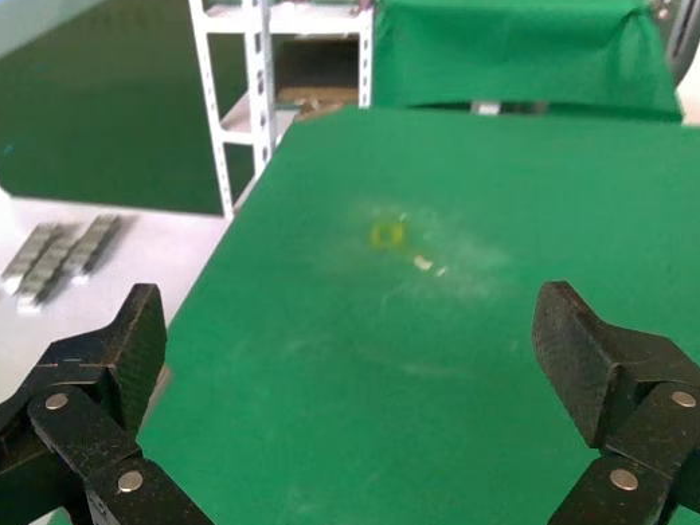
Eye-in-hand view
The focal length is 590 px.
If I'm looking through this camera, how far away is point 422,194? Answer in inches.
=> 25.2
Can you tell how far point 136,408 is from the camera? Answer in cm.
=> 12.7
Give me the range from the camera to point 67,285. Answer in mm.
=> 685
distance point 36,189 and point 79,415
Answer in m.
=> 2.306
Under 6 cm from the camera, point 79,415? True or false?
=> false
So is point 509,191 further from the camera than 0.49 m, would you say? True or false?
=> true
